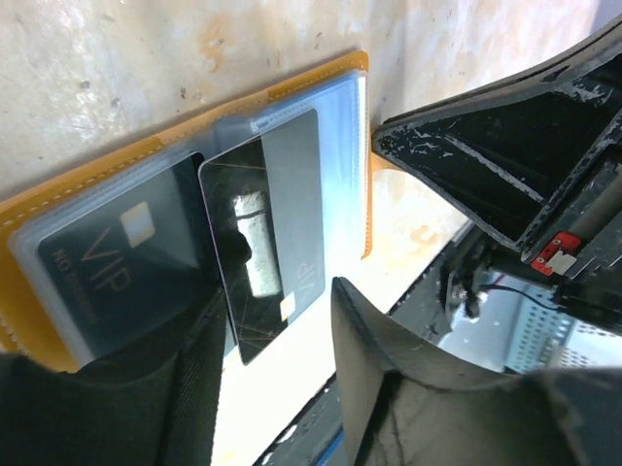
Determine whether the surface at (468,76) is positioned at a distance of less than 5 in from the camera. no
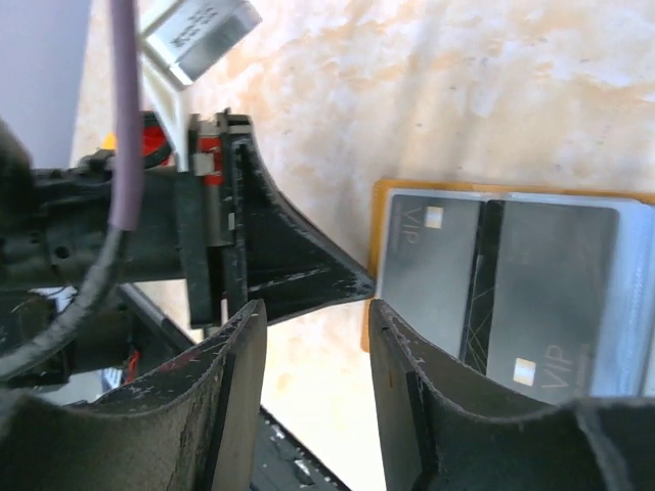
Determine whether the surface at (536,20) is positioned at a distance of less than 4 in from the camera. no
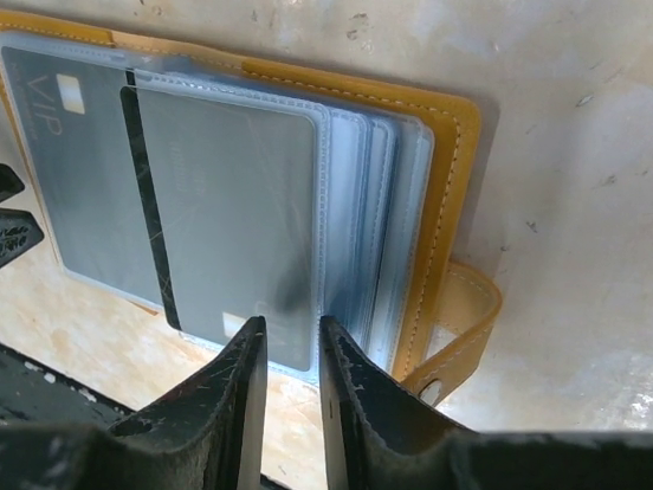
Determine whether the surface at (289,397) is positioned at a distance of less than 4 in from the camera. no
